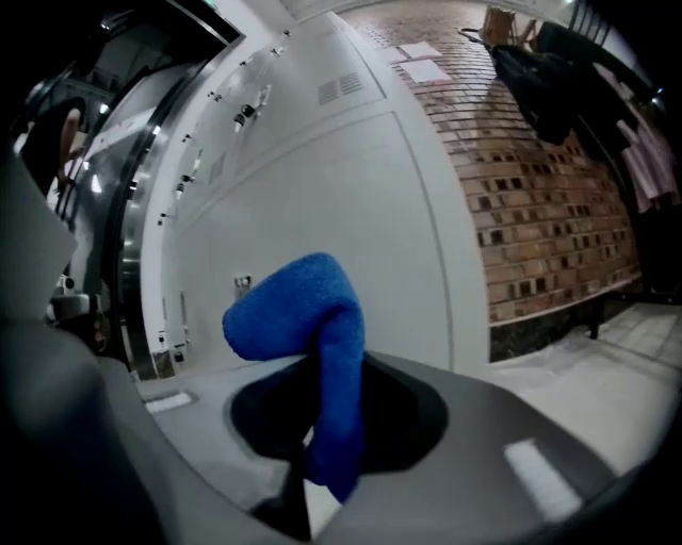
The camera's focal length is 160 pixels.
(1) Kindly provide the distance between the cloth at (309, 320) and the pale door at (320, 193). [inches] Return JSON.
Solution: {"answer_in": 5.0}
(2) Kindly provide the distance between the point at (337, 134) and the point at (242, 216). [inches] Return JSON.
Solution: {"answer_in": 6.6}
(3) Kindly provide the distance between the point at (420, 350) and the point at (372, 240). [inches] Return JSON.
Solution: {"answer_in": 3.9}
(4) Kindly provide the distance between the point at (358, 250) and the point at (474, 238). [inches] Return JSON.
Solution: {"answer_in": 3.7}
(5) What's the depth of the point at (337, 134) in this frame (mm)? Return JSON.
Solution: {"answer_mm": 152}
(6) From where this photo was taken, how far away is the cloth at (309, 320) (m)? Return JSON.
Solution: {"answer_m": 0.090}
